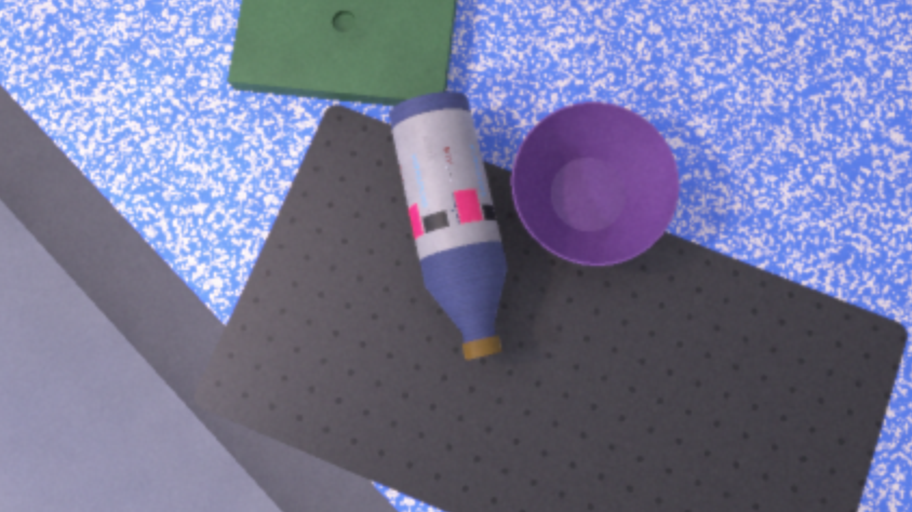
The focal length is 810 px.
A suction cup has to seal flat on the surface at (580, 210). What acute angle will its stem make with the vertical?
0 degrees

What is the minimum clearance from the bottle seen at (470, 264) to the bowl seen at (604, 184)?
20 mm

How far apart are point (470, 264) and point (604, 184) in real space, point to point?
151 mm

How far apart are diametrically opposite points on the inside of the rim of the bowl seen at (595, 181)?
131 mm

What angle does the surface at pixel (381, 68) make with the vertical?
90 degrees

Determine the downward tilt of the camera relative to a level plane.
83 degrees

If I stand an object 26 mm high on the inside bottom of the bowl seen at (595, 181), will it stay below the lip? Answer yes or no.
yes

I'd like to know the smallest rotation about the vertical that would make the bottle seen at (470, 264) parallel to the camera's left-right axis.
77 degrees

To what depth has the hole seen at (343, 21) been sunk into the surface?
7 mm

